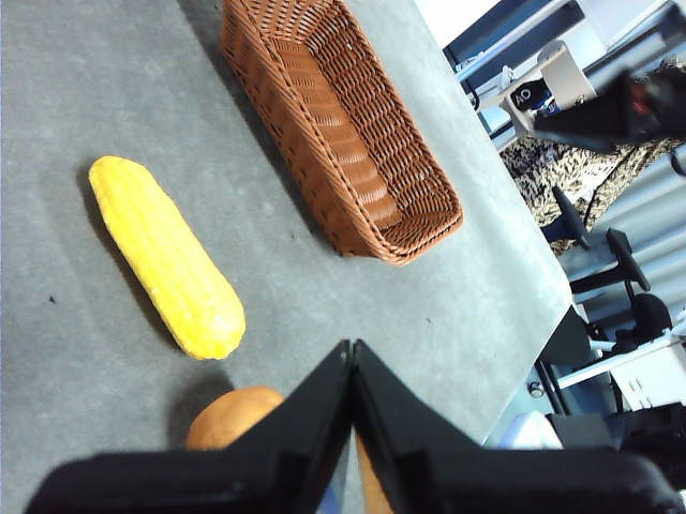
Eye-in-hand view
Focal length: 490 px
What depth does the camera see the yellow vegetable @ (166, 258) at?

~268 mm

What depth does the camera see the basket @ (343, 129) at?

~525 mm

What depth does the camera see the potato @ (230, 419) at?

~241 mm

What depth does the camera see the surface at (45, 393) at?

~231 mm

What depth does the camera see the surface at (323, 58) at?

~539 mm

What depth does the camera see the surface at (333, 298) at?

~412 mm

